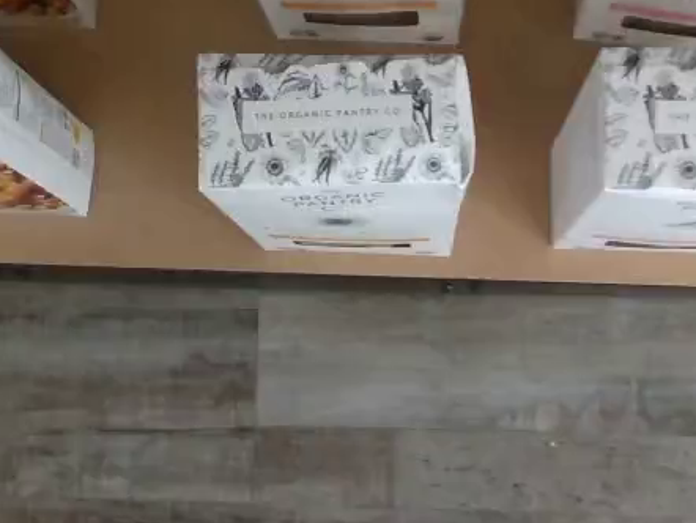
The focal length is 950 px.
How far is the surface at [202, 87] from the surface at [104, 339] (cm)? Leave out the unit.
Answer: 30.4
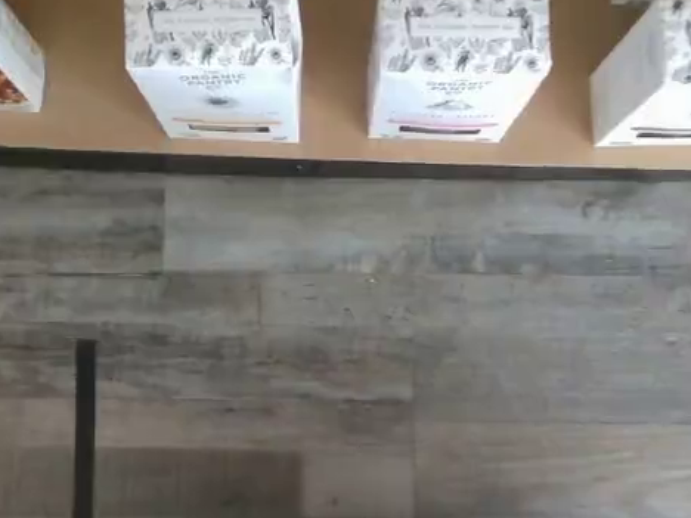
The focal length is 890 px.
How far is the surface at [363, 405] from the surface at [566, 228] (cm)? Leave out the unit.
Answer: 26.4
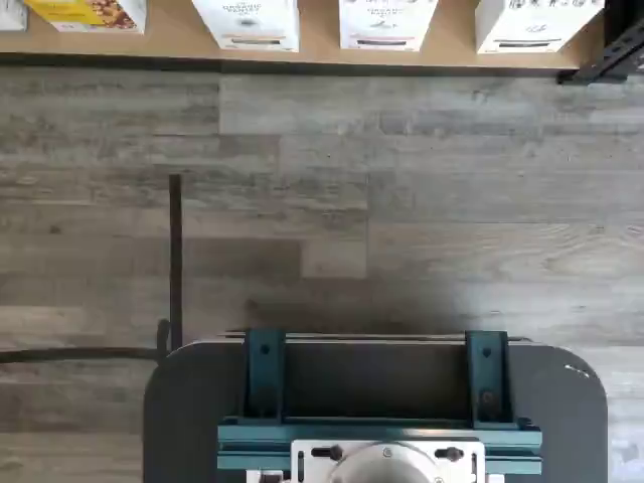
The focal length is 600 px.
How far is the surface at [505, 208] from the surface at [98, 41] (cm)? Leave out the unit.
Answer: 68.7
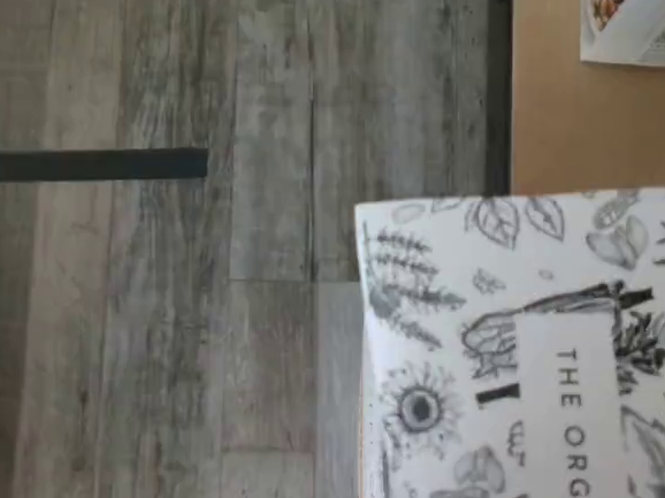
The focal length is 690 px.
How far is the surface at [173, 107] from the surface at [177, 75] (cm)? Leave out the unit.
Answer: 2.1
